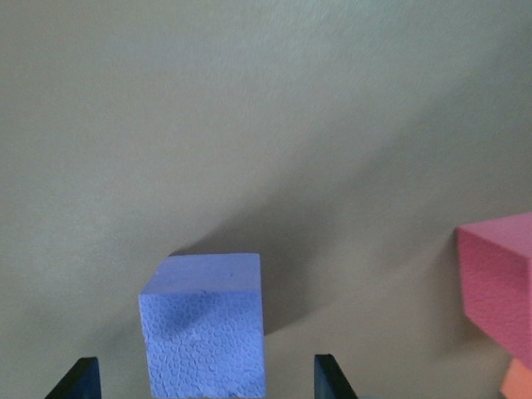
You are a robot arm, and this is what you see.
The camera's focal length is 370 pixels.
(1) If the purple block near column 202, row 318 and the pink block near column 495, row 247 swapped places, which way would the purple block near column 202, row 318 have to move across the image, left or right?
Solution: right
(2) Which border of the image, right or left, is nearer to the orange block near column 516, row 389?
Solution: right
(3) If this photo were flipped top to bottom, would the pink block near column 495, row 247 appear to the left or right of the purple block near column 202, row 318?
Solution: right
